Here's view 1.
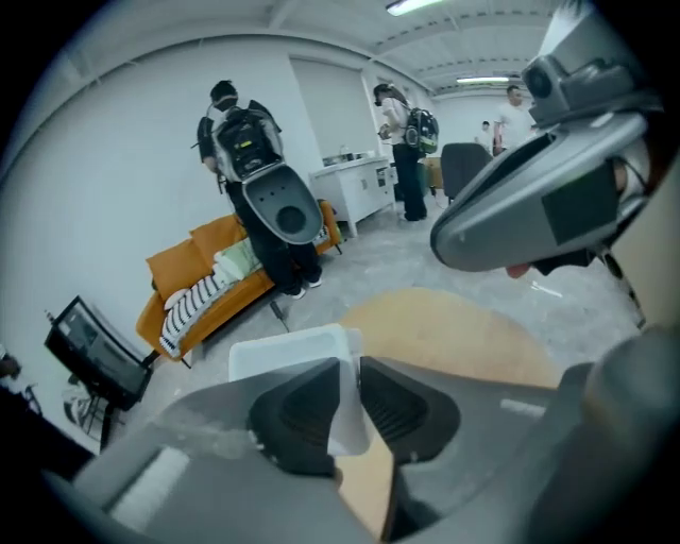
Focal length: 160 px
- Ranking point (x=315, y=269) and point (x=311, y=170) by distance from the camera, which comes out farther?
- point (x=311, y=170)
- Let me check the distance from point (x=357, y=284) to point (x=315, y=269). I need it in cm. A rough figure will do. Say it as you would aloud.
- thirty-four centimetres
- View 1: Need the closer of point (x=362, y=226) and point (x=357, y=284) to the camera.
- point (x=357, y=284)
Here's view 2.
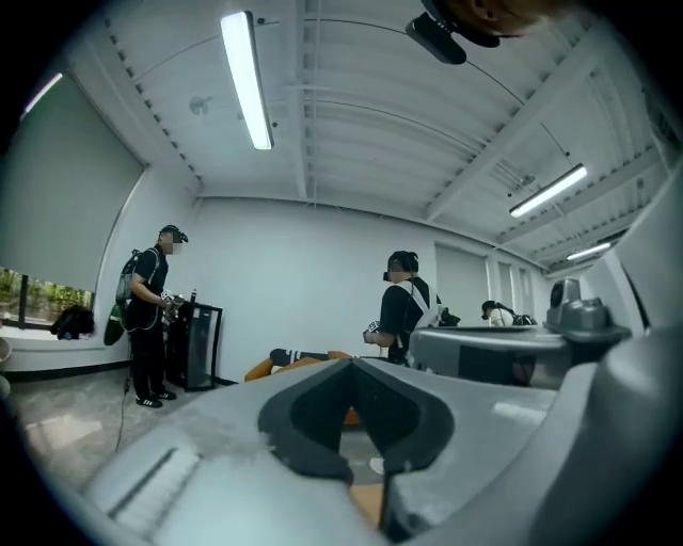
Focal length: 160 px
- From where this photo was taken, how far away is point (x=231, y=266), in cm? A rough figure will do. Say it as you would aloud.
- one hundred eighty-five centimetres
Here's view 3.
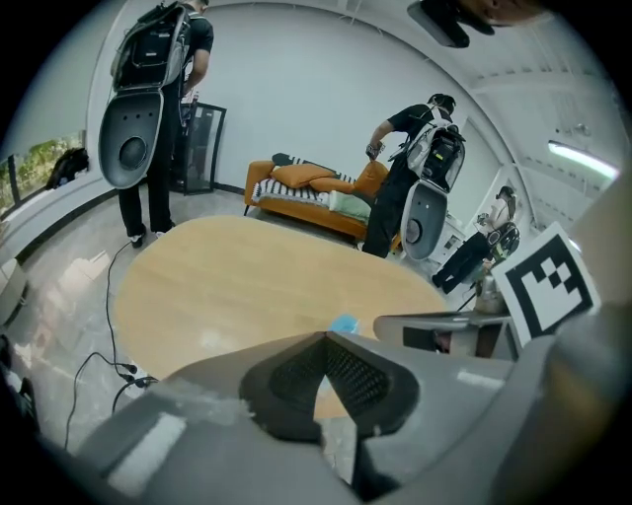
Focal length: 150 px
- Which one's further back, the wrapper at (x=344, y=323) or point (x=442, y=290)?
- point (x=442, y=290)
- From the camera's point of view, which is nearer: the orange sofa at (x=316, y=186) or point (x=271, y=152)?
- the orange sofa at (x=316, y=186)
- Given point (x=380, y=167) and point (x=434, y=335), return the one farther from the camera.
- point (x=380, y=167)
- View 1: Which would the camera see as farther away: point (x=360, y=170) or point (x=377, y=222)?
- point (x=377, y=222)
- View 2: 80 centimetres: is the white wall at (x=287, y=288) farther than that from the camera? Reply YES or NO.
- YES
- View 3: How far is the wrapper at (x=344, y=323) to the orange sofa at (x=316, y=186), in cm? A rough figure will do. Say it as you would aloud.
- one hundred twenty-six centimetres
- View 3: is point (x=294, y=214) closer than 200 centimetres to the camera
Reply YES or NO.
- YES
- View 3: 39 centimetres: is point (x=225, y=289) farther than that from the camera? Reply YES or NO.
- NO
